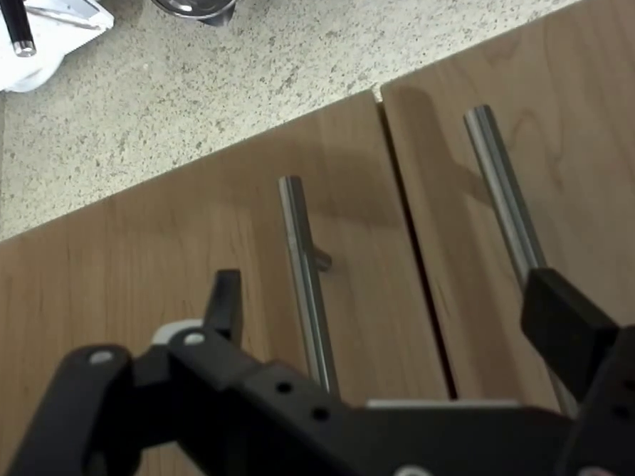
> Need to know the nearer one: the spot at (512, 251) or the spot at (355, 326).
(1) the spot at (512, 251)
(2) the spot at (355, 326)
1
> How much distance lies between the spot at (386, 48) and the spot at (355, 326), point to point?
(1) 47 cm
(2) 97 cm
1
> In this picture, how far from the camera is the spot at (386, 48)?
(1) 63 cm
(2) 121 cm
1
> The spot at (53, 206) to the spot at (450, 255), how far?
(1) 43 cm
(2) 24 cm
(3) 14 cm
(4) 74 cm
4
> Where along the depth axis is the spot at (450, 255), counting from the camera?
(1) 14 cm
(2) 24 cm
2
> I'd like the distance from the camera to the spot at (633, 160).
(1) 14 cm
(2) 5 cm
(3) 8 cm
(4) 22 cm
4
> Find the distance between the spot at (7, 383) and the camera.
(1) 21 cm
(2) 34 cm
2
